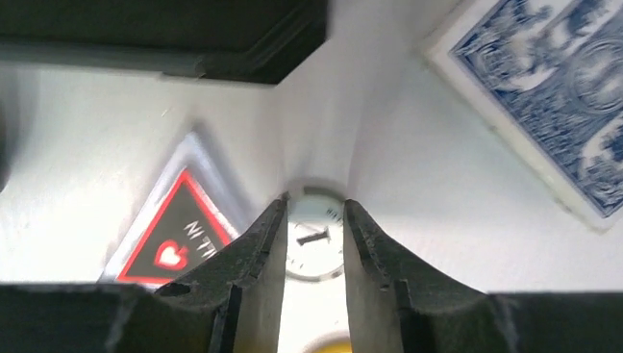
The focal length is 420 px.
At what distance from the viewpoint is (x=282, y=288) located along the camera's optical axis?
0.417 feet

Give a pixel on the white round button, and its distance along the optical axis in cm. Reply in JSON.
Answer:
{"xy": [315, 241], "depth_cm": 15.9}

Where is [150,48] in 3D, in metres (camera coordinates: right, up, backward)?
(-0.034, 0.027, -0.086)

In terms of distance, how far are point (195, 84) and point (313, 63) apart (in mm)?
41

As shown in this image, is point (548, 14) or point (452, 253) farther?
point (452, 253)

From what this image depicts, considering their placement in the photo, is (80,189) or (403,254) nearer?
(403,254)

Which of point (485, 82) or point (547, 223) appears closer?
point (485, 82)

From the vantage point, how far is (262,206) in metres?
0.155

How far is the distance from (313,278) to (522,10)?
0.117 meters

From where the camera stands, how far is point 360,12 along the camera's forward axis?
0.431ft

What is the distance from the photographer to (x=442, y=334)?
0.046m

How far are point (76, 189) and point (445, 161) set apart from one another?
135mm

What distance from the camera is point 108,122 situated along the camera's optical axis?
14.4 cm

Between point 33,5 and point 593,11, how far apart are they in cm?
14.1

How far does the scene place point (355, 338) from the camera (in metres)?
0.106

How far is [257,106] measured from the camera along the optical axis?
5.60 inches

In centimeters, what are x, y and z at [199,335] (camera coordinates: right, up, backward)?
(-1.2, -1.8, -4.7)

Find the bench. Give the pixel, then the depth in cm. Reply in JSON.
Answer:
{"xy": [446, 208], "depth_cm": 15.5}

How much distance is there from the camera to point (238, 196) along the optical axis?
15.4 cm
